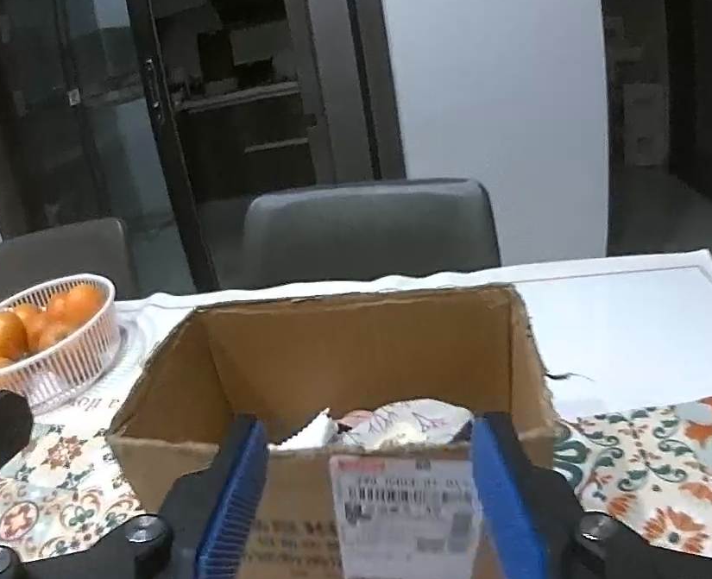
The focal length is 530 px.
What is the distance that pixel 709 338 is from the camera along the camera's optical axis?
463mm

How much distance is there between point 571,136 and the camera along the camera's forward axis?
1324 mm

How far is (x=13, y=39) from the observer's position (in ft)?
4.832

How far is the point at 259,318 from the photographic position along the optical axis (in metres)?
0.369

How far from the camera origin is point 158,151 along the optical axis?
5.217 ft

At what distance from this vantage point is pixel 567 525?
0.271ft

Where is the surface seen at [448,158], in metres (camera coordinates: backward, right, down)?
(-1.409, 0.251, -0.358)

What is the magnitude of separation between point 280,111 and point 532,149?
7.419 feet

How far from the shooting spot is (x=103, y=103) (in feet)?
5.160

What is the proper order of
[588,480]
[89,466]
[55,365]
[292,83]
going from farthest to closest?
[292,83], [55,365], [89,466], [588,480]

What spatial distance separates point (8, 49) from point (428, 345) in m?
1.963

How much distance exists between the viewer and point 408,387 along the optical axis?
14.88 inches

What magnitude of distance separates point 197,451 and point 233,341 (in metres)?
0.148

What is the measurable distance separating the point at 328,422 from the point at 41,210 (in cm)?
192.0

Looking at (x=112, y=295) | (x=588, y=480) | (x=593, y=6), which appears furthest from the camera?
(x=593, y=6)

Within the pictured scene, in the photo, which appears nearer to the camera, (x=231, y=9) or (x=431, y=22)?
(x=431, y=22)

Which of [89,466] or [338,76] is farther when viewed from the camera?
[338,76]

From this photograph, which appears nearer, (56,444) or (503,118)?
(56,444)

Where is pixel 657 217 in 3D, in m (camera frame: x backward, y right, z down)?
(-2.456, 1.575, -0.379)

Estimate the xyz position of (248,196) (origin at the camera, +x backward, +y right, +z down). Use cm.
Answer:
(-350.7, -72.2, -62.6)

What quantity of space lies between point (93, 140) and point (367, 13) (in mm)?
1034

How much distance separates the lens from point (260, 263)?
0.762 metres

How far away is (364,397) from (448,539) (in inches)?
6.00
